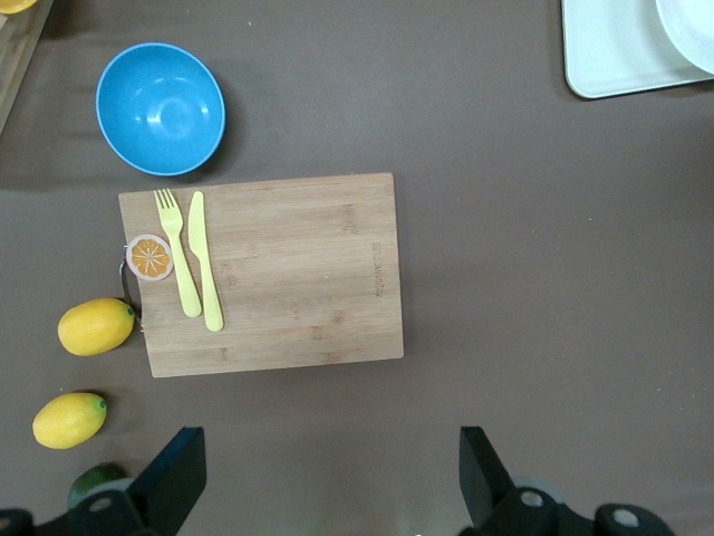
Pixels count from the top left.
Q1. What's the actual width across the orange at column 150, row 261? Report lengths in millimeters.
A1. Best guess: 56mm.

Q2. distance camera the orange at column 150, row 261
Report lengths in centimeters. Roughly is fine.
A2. About 52cm.

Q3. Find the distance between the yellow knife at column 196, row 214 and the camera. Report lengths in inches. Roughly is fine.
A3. Somewhere near 20in.

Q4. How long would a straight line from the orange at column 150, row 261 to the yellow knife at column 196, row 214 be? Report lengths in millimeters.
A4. Best guess: 83mm.

